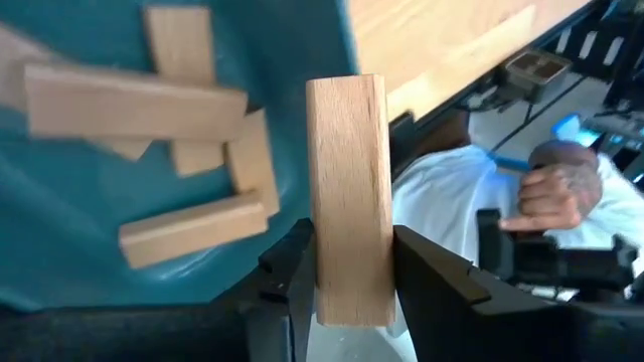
Q: Length of the plain tan wooden block at <345, 100>? Round it.
A: about 3in
Q: Quick one: is the plain tan wooden block at <345, 100> under 0.4in wide?
A: nope
Q: Depth estimate for the plain tan wooden block at <345, 100>, please. Round it.
A: about 4in
